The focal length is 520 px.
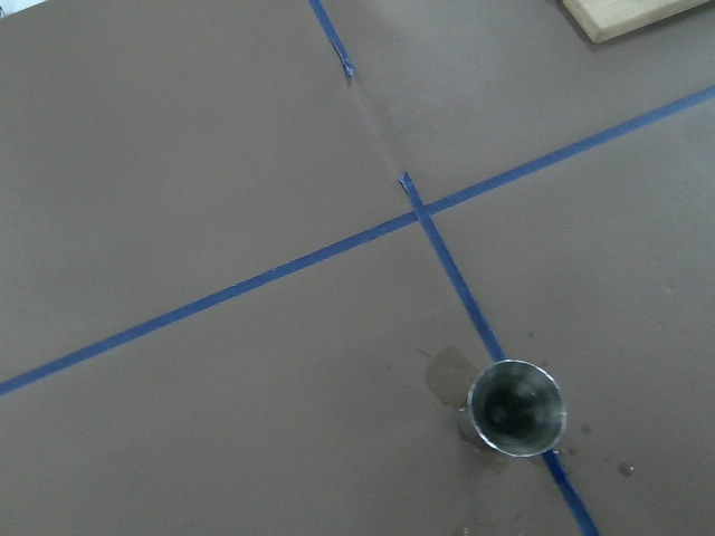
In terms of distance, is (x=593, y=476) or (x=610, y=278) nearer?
(x=593, y=476)

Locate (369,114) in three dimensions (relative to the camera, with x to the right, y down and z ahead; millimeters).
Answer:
(10, -142, 472)

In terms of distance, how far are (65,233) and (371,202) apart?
0.275 m

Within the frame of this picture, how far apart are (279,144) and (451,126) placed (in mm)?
155

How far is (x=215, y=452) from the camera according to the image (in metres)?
0.387

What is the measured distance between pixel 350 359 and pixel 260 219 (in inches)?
5.71

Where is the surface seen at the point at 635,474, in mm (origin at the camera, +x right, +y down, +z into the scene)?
(188, 138, 352)

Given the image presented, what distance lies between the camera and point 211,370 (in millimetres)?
408

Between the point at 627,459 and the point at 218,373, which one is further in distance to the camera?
the point at 218,373

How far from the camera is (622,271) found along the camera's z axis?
1.310ft

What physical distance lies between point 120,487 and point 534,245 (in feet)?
1.206

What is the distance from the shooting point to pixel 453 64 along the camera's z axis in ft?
1.577

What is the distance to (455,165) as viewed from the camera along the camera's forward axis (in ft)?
1.462

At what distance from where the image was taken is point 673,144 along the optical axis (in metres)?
0.430

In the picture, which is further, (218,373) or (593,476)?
(218,373)

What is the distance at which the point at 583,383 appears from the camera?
1.230 feet

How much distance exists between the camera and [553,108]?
454 millimetres

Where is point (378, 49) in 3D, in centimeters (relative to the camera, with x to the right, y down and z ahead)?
(1.9, -21.1, 49.5)

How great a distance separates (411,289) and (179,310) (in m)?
0.191

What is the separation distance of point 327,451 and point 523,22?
421mm

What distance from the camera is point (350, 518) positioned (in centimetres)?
36.2
